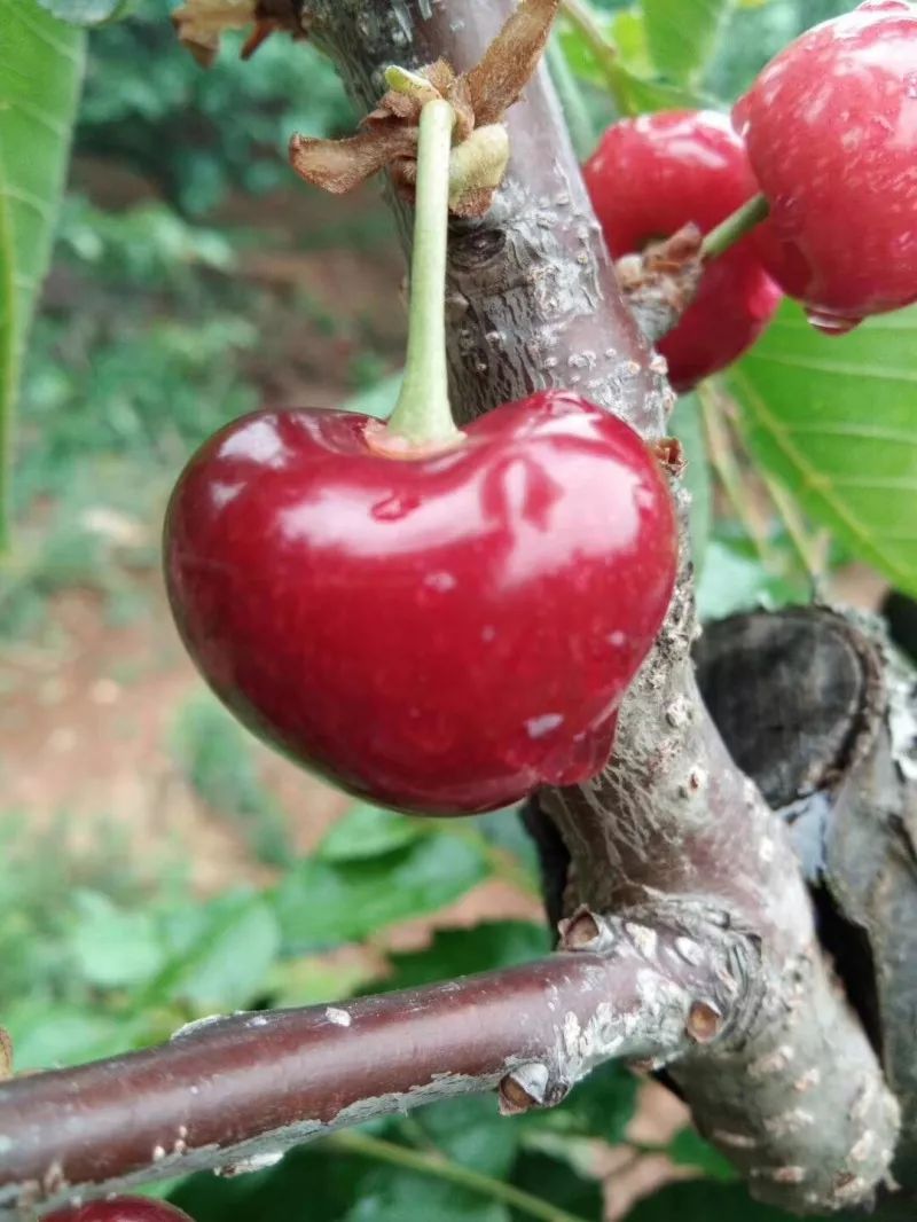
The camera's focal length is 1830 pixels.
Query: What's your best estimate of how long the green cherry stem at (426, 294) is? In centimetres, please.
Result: 1.9 centimetres
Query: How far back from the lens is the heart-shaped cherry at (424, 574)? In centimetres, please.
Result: 9.5 centimetres
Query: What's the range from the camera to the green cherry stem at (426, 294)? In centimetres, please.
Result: 10.1 centimetres
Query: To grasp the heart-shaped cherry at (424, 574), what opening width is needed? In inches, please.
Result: 1.1 inches
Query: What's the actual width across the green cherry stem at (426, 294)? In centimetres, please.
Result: 0.2 centimetres
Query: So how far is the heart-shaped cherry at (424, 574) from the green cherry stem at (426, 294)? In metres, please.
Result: 0.016 metres
